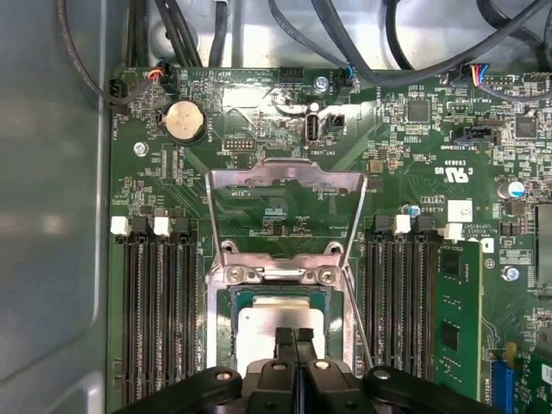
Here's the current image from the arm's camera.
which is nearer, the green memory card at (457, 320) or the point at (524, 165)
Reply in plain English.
I'd say the green memory card at (457, 320).
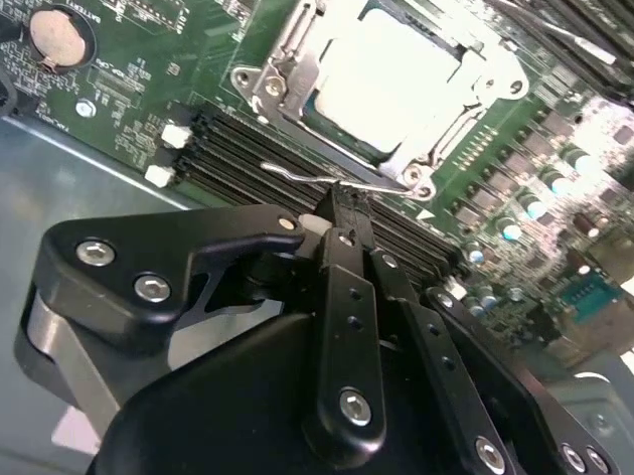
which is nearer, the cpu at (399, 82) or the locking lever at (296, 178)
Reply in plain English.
I'd say the cpu.
